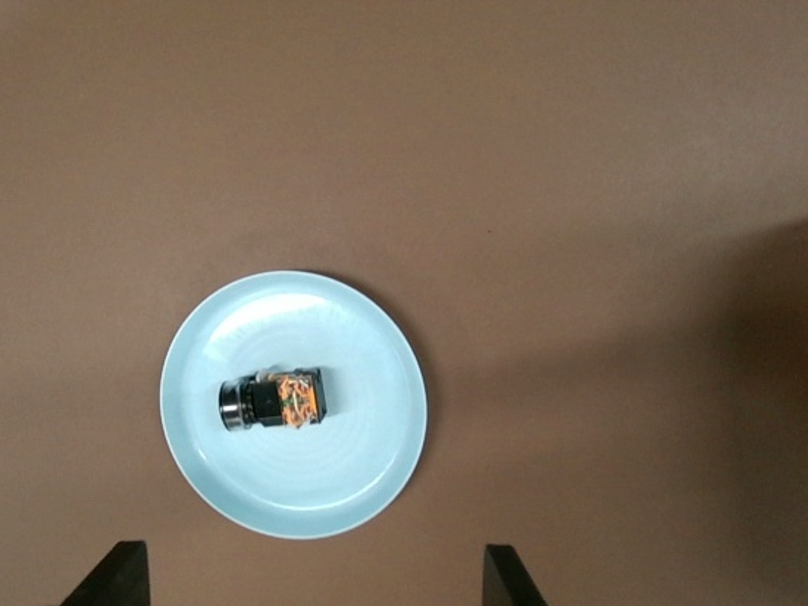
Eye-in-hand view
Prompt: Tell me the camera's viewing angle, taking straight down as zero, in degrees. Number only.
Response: 5

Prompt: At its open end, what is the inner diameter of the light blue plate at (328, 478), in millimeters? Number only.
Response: 176

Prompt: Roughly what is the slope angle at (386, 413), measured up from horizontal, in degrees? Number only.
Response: 8

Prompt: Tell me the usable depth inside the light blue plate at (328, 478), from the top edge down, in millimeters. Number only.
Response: 14

